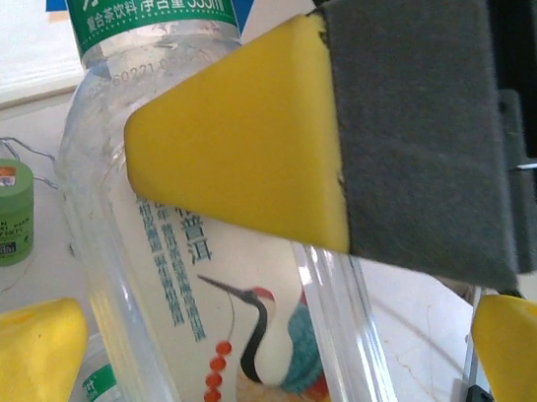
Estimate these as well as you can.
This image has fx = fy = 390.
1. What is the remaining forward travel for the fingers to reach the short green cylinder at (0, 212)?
22.3 centimeters
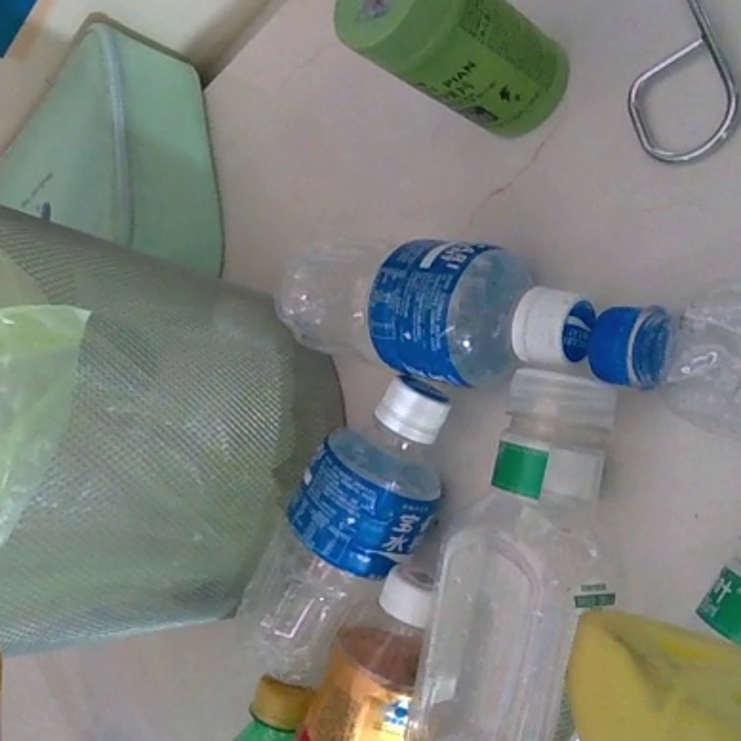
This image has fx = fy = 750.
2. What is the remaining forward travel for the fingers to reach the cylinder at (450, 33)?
26.0 centimeters
